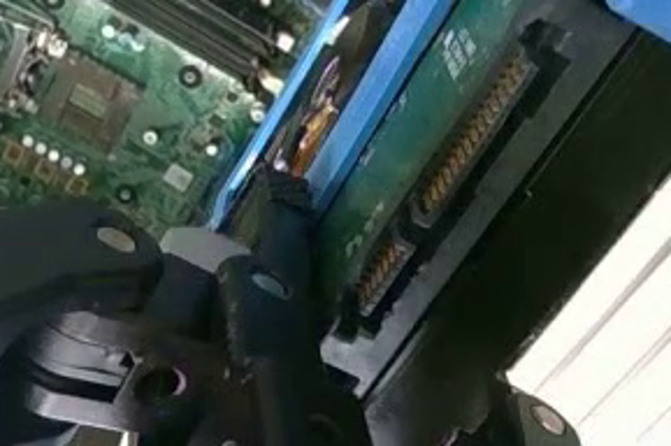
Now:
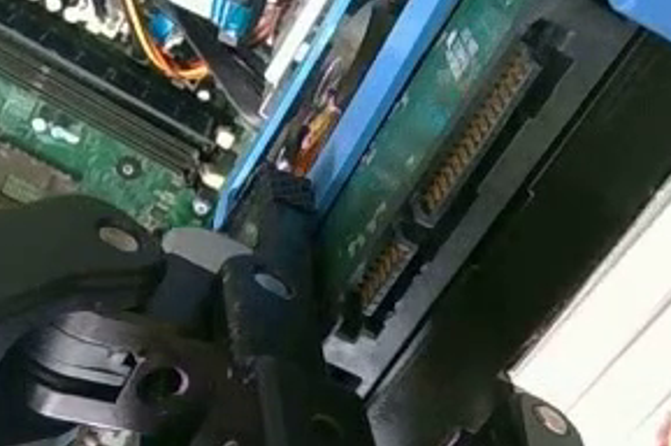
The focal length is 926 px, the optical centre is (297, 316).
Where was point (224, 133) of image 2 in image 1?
[284, 36]
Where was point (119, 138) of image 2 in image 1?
[184, 45]
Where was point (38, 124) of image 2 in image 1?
[107, 31]
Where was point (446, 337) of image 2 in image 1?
moved
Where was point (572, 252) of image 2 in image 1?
on the gripper
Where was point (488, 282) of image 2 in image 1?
moved
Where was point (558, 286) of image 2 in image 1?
on the gripper
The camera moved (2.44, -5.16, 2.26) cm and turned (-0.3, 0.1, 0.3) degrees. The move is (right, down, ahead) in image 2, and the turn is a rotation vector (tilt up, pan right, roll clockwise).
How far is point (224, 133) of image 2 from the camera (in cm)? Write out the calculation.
Match in image 1: (284, 36)
Lens distortion: small
Corrected for the turn = (284, 36) rotated by (0.3, -0.1, -0.3) degrees = (281, 31)
Parallax in y = 31 - 133 = -102 px
Pixels from centre = 31 - 316 = -285 px
Depth = (focal length * move down - pixels from centre * move ahead) / parallax = (926 * (-5.16) - (-285) * 2.26) / (-102) = (-4778.16 - (-644.1)) / (-102) = -4134.06 / (-102) = 40.5 cm
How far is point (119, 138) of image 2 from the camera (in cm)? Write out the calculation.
Match in image 1: (184, 45)
Lens distortion: small
Corrected for the turn = (184, 45) rotated by (0.3, -0.1, -0.3) degrees = (181, 40)
Parallax in y = 40 - 138 = -98 px
Pixels from centre = 40 - 316 = -276 px
Depth = (focal length * move down - pixels from centre * move ahead) / parallax = (926 * (-5.16) - (-276) * 2.26) / (-98) = (-4778.16 - (-623.76)) / (-98) = -4154.4 / (-98) = 42.4 cm
